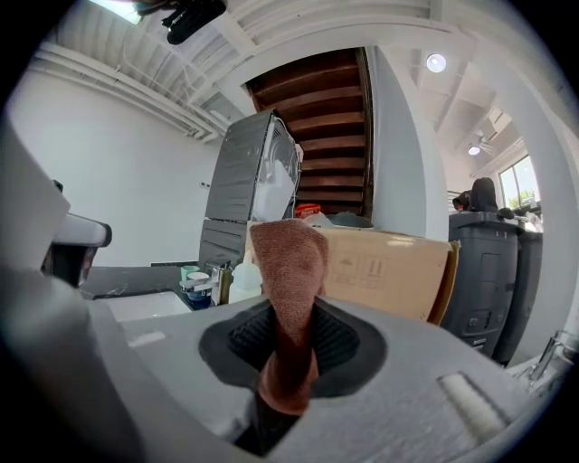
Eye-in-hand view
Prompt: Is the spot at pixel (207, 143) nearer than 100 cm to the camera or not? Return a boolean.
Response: False

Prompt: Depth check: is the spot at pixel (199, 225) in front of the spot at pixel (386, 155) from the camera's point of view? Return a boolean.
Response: False

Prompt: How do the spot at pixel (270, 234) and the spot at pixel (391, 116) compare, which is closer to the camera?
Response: The spot at pixel (270, 234)

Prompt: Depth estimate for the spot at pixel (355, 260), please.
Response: 26.3 cm

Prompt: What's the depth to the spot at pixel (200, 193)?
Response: 215.2 cm

